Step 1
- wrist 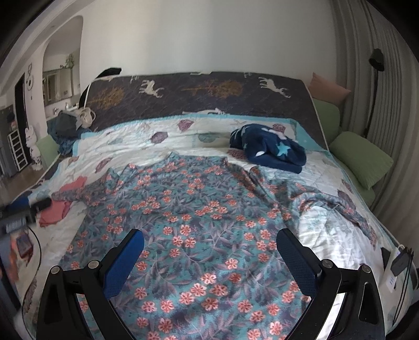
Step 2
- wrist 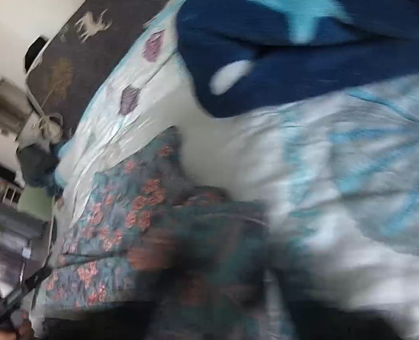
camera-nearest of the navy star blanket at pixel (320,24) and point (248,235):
the navy star blanket at pixel (320,24)
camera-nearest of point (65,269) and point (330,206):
point (330,206)
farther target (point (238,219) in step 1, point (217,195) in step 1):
point (217,195) in step 1
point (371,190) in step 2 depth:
4.0 inches
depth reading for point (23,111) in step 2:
120.6 inches
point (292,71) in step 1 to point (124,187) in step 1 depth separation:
26.9 inches
